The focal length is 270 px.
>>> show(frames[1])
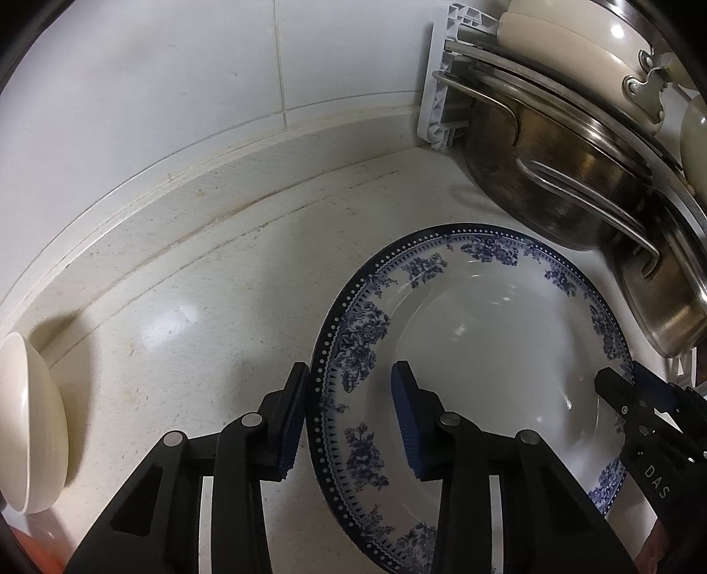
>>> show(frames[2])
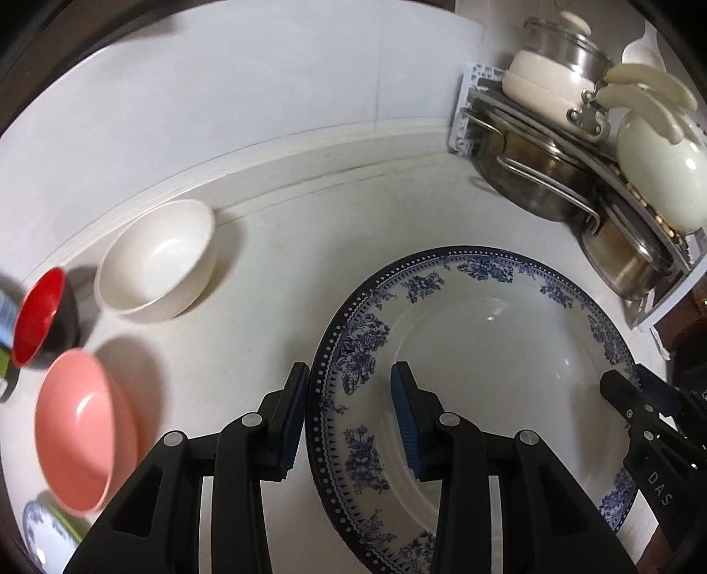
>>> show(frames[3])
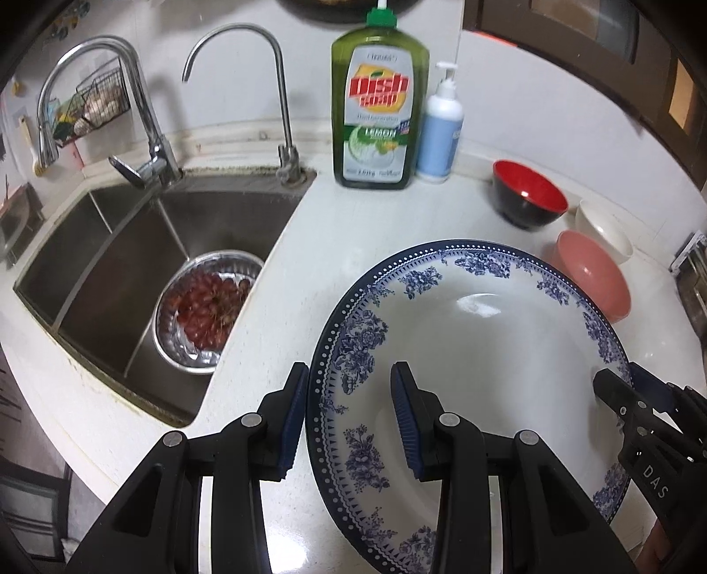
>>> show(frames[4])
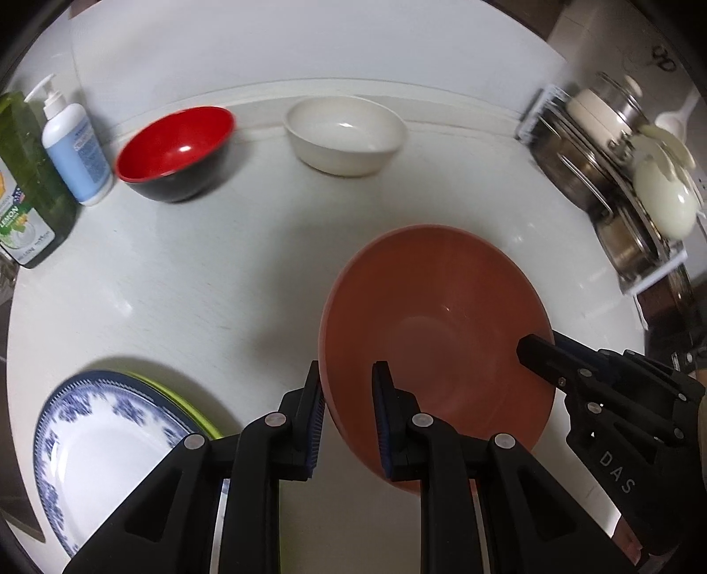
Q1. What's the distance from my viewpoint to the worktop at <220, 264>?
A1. 20.2 centimeters

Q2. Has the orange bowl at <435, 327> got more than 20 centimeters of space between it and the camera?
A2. no

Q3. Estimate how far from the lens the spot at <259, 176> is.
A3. 24.9 centimeters

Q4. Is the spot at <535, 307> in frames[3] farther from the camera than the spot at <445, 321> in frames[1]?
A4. yes

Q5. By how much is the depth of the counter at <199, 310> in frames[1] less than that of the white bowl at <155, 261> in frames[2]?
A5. 7.9 centimeters

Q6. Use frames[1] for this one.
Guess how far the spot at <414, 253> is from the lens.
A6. 15.1 centimeters

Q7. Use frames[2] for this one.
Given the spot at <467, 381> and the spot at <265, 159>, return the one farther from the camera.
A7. the spot at <265, 159>

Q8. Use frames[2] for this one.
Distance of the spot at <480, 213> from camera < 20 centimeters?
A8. no

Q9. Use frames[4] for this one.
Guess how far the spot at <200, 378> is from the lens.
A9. 16.4 centimeters

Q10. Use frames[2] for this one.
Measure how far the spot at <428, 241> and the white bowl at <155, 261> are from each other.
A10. 28.3 centimeters

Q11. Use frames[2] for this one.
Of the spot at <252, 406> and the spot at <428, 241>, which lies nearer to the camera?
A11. the spot at <252, 406>

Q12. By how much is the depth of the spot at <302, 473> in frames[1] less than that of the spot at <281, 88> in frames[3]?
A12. 16.0 centimeters

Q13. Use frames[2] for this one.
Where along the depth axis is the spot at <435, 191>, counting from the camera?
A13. 31.4 centimeters

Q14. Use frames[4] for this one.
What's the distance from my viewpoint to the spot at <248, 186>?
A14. 24.1 centimeters

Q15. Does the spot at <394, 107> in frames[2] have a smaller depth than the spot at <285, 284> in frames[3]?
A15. no

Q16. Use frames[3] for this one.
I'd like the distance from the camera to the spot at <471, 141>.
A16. 35.4 centimeters

